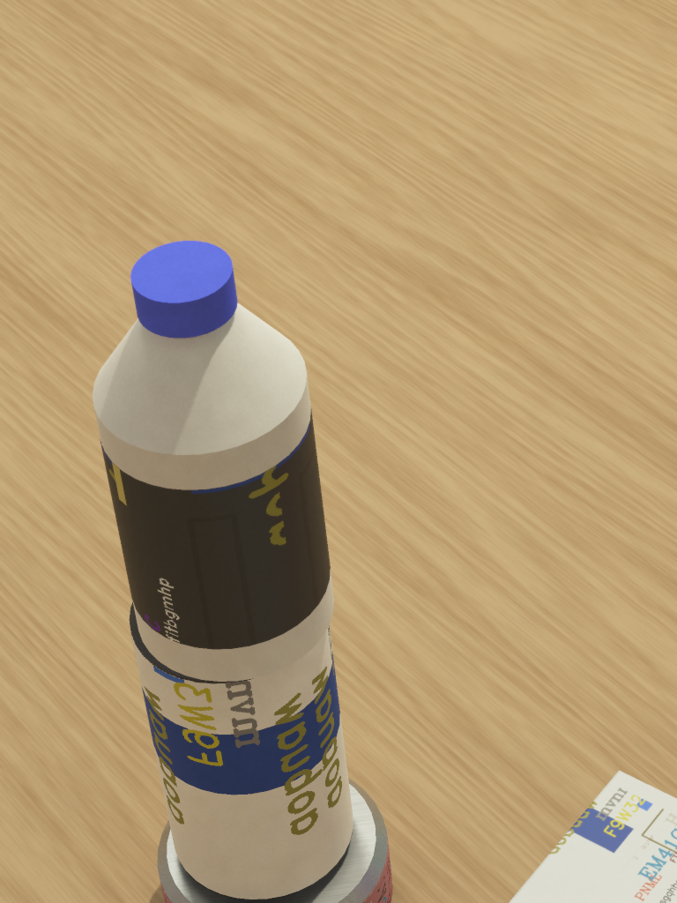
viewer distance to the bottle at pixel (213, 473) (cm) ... 69.6
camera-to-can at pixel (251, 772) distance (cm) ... 79.0
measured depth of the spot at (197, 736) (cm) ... 78.1
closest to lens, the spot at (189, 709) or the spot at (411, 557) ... spot at (189, 709)
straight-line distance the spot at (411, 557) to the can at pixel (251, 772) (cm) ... 24.2
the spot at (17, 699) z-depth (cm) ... 97.2
